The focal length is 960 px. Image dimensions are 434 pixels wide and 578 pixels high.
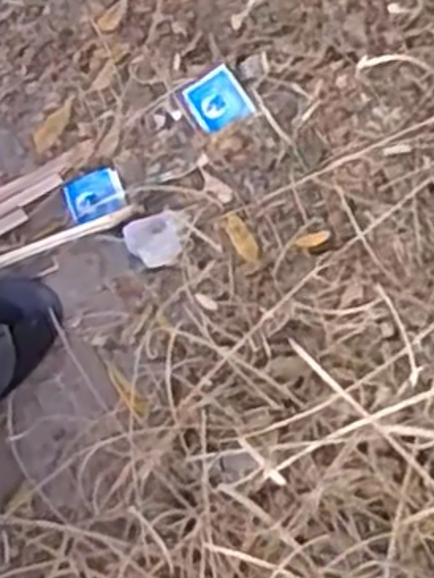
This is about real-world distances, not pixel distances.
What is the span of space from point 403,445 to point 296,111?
356 millimetres

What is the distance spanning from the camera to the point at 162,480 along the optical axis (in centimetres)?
87.2

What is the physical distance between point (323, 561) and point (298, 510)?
0.051 metres

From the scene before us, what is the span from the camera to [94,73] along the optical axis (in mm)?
1045

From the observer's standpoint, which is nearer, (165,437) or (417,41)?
(165,437)

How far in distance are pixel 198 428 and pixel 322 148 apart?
1.034 feet

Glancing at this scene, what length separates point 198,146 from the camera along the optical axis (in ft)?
3.324

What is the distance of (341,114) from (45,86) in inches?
12.79

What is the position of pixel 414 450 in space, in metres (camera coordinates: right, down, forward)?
(0.174, 0.142, 0.876)

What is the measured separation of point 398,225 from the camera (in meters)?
0.950

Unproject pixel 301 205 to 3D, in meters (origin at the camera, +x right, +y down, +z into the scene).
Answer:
(0.085, -0.084, 0.972)

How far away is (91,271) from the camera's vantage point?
0.977 meters

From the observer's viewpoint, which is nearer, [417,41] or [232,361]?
[232,361]

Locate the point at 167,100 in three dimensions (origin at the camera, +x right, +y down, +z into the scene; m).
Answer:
(-0.053, -0.202, 1.022)

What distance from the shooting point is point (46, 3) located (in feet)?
3.508

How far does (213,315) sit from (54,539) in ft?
0.838

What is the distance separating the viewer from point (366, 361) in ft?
2.973

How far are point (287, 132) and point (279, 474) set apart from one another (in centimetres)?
35.3

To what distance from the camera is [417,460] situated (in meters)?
0.873

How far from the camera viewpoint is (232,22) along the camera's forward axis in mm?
1043

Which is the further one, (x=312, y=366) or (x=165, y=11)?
(x=165, y=11)
